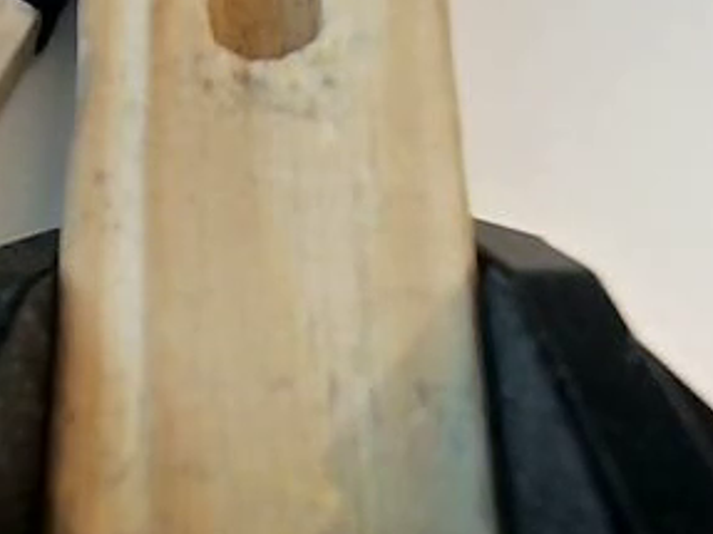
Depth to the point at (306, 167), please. approx. 7.9 cm
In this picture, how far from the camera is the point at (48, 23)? approx. 10.4 cm
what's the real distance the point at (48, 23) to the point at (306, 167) approx. 5.3 cm
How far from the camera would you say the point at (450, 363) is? approx. 7.5 cm
